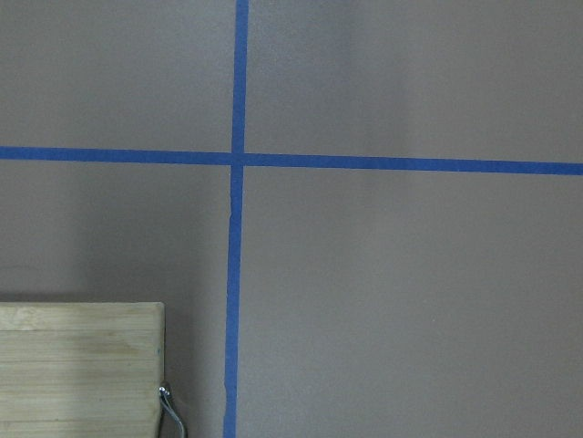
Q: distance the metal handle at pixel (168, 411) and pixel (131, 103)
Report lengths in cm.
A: roughly 24.5 centimetres
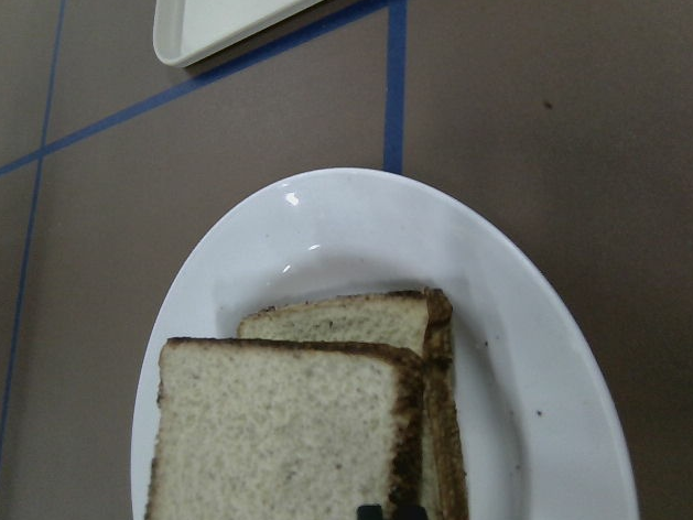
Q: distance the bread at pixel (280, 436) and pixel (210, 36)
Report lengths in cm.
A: roughly 27.0 centimetres
